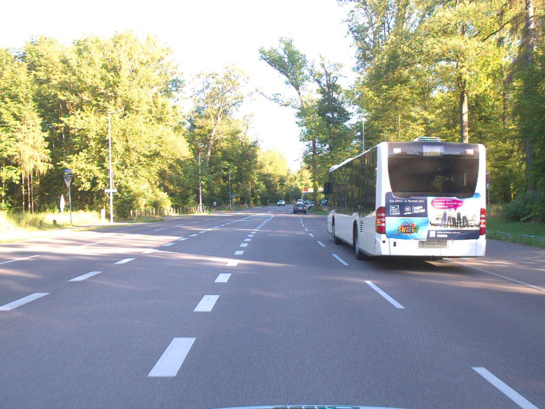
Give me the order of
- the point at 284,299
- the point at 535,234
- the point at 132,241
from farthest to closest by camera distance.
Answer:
1. the point at 535,234
2. the point at 132,241
3. the point at 284,299

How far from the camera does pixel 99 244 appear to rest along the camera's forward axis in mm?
20692

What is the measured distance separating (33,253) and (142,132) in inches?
1262

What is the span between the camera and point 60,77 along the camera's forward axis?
47.9 m

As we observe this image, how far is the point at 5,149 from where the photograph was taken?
51.6 meters

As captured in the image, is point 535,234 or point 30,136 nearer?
point 535,234

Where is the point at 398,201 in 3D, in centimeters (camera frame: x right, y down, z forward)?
(266, -6, 1152)

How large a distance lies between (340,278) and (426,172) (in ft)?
9.23

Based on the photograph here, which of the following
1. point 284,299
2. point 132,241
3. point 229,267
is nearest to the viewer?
point 284,299

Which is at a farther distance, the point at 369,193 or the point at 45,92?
the point at 45,92

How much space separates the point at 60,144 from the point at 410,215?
54572 mm

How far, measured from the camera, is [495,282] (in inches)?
424

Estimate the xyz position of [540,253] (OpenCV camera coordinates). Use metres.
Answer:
(8.42, 1.48, 17.09)

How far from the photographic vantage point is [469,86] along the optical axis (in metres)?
51.4

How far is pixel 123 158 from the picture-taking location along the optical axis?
165 feet

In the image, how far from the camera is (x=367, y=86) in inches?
2842

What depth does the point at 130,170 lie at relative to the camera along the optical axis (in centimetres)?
4867

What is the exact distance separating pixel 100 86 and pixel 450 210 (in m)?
41.9

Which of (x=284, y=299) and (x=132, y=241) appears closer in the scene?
(x=284, y=299)

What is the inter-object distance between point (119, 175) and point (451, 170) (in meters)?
39.8

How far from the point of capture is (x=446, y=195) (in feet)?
37.8

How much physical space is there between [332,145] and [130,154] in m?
35.7

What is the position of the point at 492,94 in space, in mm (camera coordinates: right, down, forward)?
(21311, -10140, 52794)
